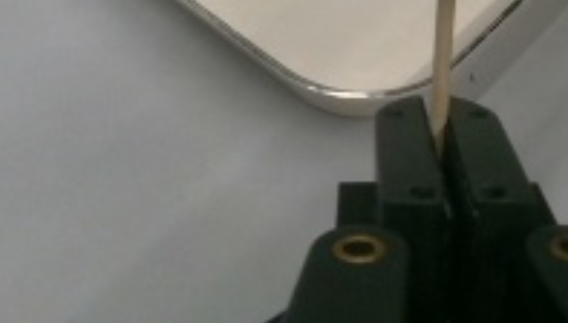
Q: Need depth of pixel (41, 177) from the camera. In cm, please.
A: roughly 16.0 cm
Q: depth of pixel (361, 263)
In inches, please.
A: roughly 2.7 in
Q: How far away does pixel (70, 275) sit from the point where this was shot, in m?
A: roughly 0.147 m
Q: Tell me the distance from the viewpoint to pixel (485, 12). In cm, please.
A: roughly 17.9 cm
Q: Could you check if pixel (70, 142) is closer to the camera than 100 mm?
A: no
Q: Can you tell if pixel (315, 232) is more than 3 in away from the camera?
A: yes
